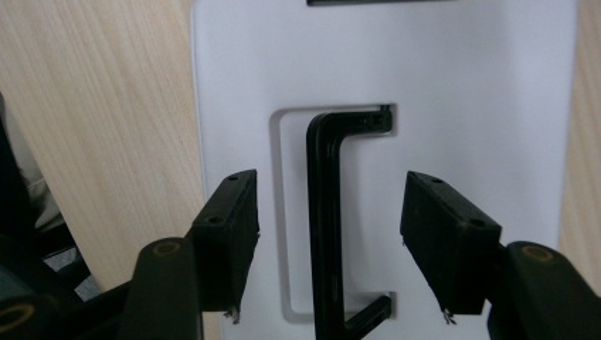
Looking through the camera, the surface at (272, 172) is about 14.9 cm away.
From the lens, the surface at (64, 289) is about 17.2 cm away.
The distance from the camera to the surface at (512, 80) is 13.9 cm.
